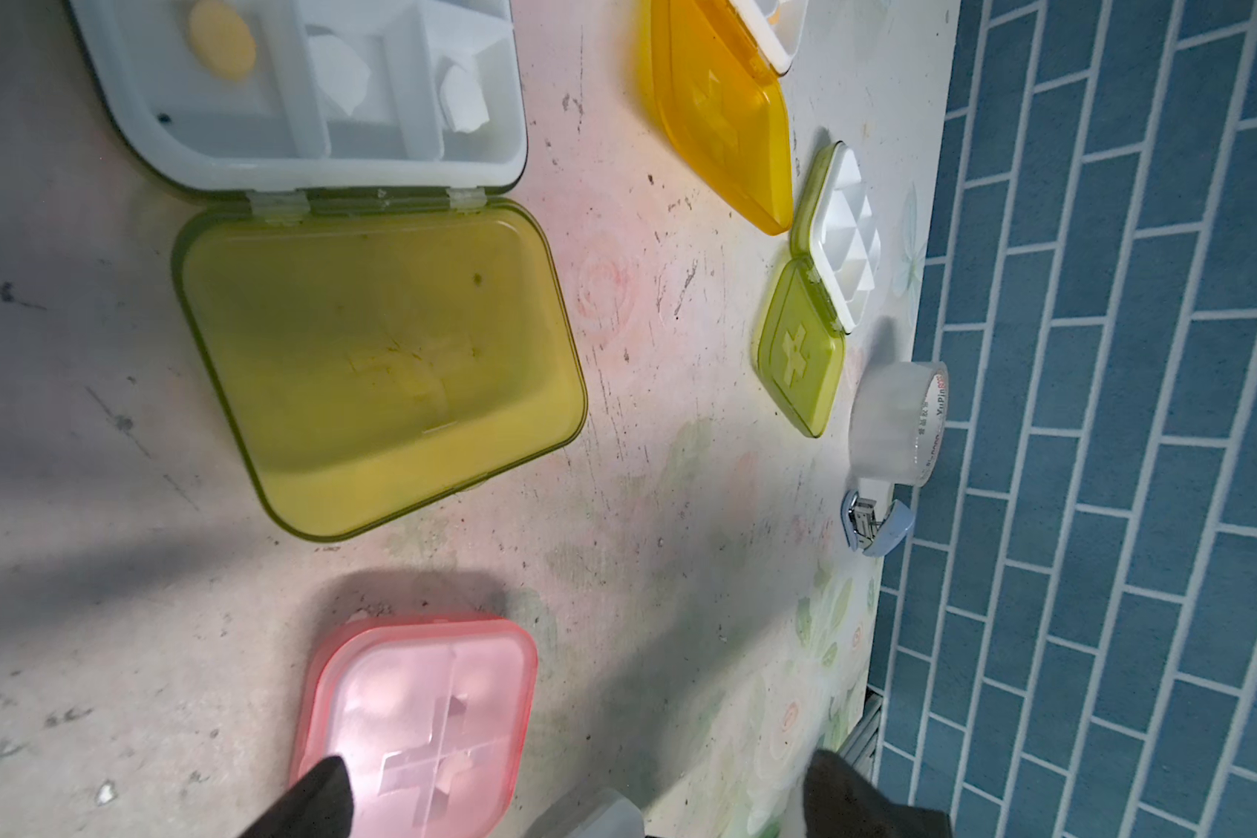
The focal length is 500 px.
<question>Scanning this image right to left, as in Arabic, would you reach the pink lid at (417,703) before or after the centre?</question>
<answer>after</answer>
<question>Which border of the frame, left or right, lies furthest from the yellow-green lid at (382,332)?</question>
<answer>right</answer>
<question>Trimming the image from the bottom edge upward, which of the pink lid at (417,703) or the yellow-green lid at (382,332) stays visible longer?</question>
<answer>the yellow-green lid</answer>
